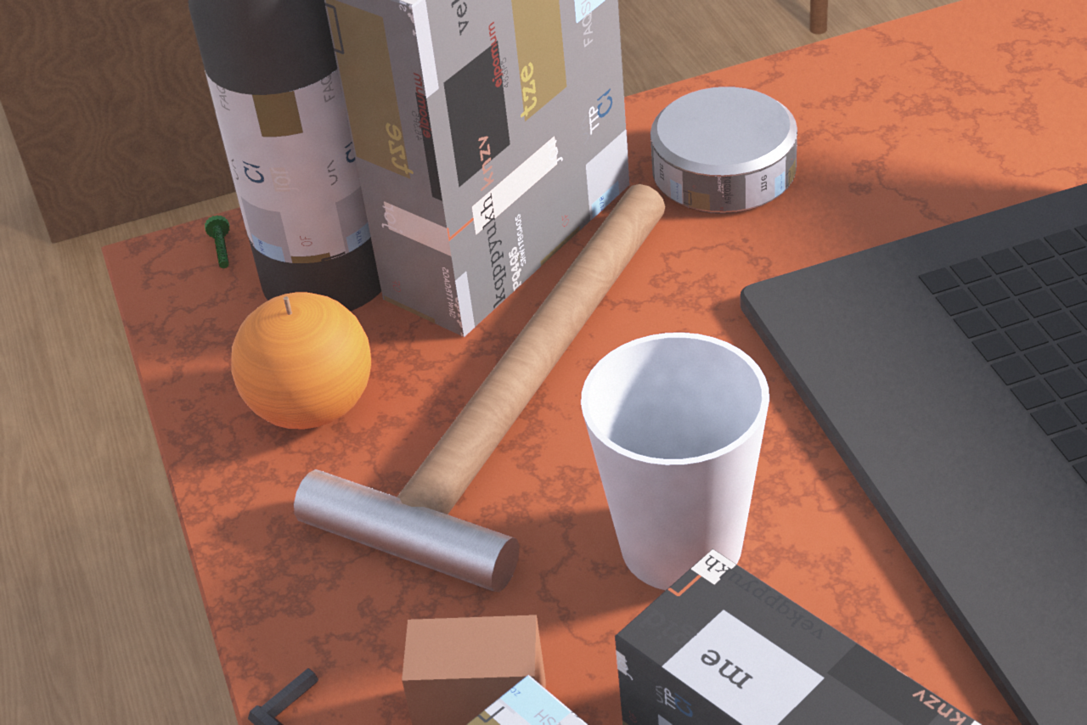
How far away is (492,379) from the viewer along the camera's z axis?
0.882 meters

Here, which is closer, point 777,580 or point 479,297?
point 777,580

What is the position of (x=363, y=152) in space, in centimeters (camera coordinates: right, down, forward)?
(-9.3, -10.9, 89.7)

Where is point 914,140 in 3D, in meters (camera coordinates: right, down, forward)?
(0.222, -0.133, 1.038)

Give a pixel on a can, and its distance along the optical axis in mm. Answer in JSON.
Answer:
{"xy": [723, 149], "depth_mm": 989}

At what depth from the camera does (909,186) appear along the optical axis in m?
1.007

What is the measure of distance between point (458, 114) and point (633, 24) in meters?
2.047

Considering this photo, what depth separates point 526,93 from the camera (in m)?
0.905

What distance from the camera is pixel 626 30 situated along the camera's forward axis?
284.0cm

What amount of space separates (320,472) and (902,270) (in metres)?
0.332

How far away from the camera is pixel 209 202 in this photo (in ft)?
8.522

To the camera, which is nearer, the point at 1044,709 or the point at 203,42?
the point at 1044,709

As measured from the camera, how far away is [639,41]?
2.815m

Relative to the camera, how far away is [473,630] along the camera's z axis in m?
0.738

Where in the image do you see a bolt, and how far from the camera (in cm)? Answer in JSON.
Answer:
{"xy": [218, 233], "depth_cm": 101.4}

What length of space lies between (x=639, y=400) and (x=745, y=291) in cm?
15.8

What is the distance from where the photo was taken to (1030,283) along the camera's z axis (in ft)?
3.014

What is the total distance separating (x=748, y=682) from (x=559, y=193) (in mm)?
377

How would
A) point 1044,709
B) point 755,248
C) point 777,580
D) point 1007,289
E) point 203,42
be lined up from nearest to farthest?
1. point 1044,709
2. point 777,580
3. point 203,42
4. point 1007,289
5. point 755,248
